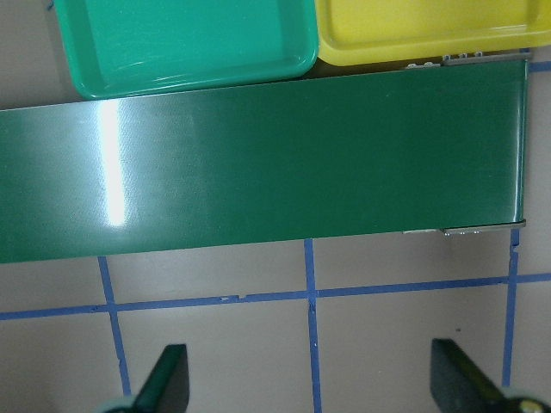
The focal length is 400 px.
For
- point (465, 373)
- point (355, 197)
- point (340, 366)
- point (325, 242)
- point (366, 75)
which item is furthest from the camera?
point (340, 366)

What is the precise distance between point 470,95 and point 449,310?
0.260 meters

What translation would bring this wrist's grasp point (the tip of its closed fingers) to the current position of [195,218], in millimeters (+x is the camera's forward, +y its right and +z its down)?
(230, -91, -46)

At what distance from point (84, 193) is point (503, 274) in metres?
0.470

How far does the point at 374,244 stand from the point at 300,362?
0.179m

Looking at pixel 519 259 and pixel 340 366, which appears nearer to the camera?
pixel 519 259

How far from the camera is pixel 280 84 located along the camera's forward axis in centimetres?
36.1

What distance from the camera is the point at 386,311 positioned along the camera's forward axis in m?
0.486

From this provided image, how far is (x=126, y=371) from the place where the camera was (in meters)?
0.515

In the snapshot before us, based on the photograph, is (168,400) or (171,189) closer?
(168,400)

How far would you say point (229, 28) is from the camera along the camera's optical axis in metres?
0.408

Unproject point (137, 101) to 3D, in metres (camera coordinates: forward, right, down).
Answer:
(0.368, -0.129, -0.097)

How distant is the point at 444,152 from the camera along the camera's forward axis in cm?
37.0

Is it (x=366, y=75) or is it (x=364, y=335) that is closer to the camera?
(x=366, y=75)

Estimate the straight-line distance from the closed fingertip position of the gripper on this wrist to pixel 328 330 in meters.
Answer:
0.351

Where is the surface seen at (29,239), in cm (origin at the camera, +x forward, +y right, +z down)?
(39.7, -24.6, 3.3)

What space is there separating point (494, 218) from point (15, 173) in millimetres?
461

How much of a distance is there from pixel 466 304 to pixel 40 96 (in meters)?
0.542

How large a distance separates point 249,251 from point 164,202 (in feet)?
0.414

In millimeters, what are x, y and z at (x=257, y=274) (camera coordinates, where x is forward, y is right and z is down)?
(477, -23, 80)

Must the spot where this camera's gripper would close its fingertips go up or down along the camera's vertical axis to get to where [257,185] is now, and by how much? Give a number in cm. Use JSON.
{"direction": "up", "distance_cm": 7.8}

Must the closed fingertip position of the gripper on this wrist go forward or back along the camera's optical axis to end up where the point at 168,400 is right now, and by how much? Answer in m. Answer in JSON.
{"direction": "back", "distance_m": 0.040}

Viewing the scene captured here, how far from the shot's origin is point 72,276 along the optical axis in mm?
484

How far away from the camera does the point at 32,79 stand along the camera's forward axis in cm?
42.8

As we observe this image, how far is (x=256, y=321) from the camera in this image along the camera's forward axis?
0.493 metres

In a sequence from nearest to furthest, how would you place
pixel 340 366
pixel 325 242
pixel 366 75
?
pixel 366 75, pixel 325 242, pixel 340 366

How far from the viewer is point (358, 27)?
408 mm
